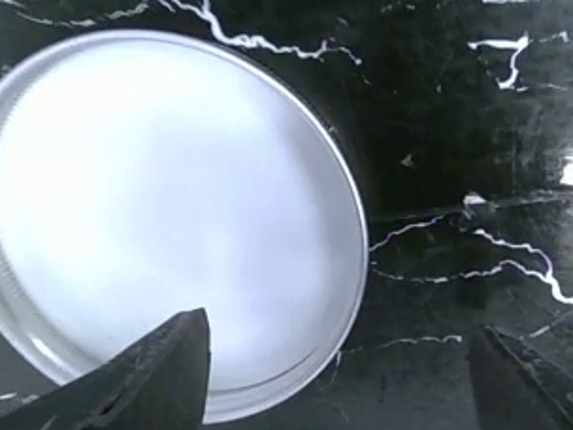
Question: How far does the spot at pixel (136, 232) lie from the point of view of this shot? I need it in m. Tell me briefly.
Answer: Approximately 0.162m.

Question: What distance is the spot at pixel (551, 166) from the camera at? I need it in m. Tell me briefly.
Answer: I'd estimate 0.142m.

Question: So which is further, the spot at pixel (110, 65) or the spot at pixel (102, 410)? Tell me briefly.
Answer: Looks like the spot at pixel (110, 65).

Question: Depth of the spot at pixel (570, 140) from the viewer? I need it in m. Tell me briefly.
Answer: 0.140m, roughly.

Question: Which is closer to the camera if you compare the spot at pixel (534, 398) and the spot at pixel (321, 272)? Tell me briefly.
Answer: The spot at pixel (534, 398) is closest.

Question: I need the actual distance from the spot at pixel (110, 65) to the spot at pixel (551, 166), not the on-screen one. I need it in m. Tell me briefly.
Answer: Looks like 0.089m.

